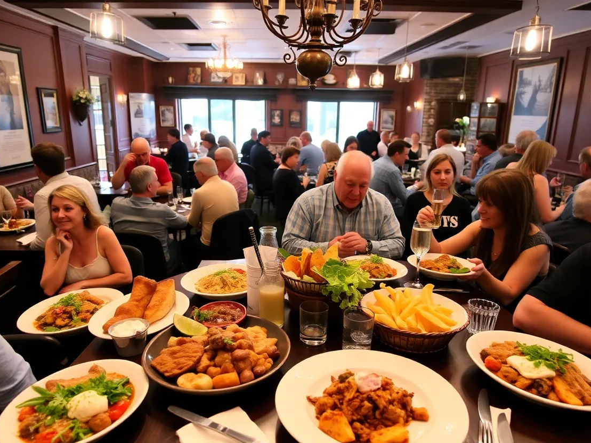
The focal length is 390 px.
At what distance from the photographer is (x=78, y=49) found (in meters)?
7.17

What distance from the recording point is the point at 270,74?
454 inches

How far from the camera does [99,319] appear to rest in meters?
1.43

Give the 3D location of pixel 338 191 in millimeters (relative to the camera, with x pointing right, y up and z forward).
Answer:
(272, 188, 2468)

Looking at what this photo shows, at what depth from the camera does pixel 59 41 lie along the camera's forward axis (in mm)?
6458

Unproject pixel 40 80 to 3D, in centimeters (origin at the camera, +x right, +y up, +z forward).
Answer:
(-392, 218, 607)

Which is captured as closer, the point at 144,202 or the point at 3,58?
the point at 144,202

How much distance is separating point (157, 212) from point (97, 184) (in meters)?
2.85

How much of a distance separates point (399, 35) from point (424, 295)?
23.3 ft

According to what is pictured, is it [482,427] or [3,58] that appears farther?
[3,58]

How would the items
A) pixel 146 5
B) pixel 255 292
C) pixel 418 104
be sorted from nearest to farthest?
pixel 255 292
pixel 146 5
pixel 418 104

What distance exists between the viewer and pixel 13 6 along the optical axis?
510 cm

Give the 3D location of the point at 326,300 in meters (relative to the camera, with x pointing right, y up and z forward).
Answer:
(0.11, -0.28, 1.37)

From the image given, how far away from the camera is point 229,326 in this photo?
4.00 feet

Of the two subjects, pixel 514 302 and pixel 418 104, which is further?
pixel 418 104

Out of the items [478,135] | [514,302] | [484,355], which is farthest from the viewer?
[478,135]

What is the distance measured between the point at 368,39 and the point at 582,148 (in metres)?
4.26

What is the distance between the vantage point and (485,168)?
5459 mm

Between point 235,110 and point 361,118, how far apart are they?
4.01 m

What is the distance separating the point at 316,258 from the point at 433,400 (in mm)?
570

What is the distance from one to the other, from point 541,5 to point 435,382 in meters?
5.44

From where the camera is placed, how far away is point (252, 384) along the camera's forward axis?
1.03 metres

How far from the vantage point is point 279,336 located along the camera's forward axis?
1252 mm
